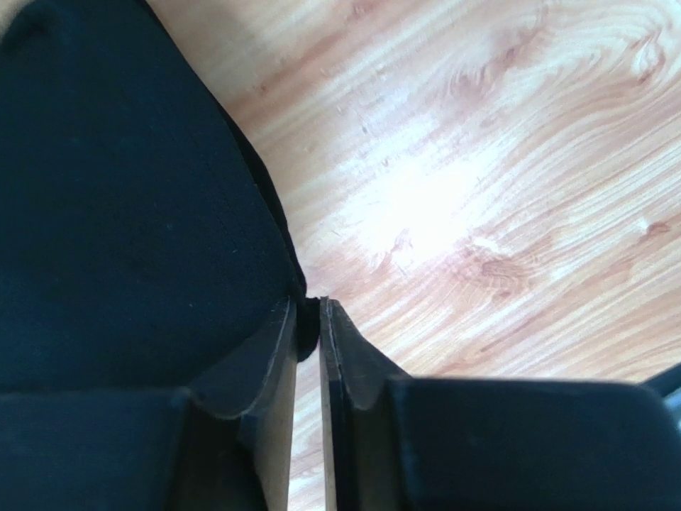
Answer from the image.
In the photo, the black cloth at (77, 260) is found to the left of the gripper.
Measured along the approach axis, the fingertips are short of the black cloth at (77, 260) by 5 centimetres.
